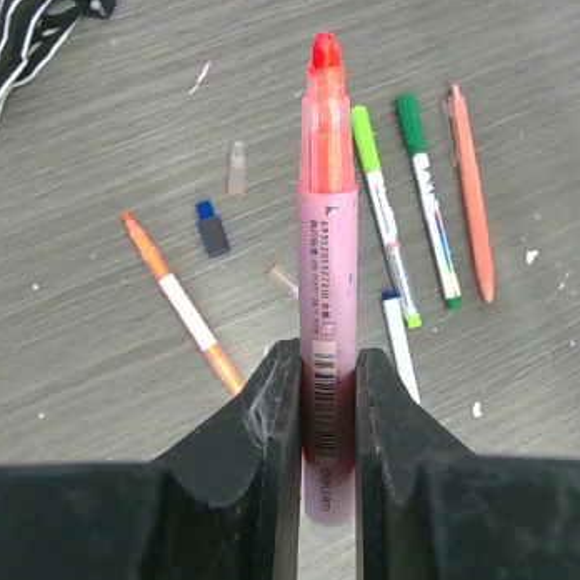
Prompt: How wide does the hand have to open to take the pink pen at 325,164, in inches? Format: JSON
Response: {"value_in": 0.4}

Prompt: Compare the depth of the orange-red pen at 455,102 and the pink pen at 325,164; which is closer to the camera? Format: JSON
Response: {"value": "pink pen"}

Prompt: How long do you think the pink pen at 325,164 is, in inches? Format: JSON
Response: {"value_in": 3.7}

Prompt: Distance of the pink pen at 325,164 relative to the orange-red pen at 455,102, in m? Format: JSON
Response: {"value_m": 0.339}

